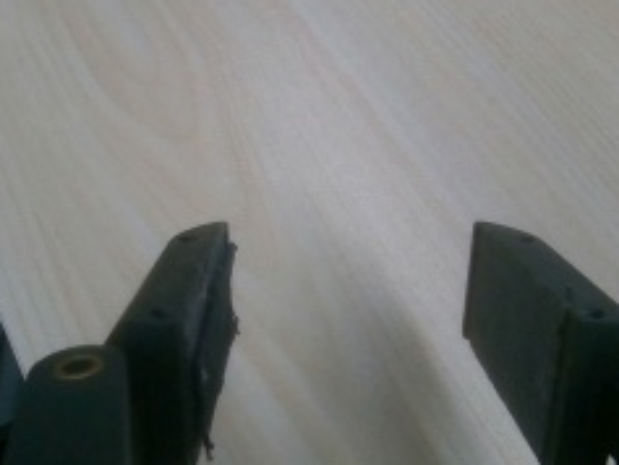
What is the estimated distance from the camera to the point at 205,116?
0.161 metres

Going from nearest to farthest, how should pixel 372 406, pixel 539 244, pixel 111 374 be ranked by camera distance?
1. pixel 111 374
2. pixel 539 244
3. pixel 372 406

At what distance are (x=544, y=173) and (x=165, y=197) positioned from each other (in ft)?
0.333

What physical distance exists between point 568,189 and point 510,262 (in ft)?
0.243

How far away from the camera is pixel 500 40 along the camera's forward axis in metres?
0.168

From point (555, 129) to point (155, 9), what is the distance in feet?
0.409

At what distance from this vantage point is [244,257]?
14.6cm

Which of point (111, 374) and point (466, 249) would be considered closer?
point (111, 374)

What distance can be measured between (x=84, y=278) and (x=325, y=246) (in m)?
0.062

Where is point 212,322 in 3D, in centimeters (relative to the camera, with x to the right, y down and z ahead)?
(-1.4, 1.3, 8.3)

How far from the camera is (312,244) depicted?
147 mm

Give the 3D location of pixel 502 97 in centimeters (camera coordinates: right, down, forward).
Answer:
(5.4, -3.8, 16.1)

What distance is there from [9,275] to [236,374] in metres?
0.066

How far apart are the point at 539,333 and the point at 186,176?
0.343 ft

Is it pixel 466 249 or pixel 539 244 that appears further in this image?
pixel 466 249

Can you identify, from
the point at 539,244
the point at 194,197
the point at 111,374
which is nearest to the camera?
the point at 111,374

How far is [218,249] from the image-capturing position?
3.64 inches

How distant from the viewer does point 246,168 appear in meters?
0.155

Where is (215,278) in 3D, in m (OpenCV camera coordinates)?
(-0.015, 0.007, 0.088)

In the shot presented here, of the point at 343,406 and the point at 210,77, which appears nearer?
the point at 343,406

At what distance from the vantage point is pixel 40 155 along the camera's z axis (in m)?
0.158

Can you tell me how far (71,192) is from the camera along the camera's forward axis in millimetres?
154

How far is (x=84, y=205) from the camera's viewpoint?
152 millimetres
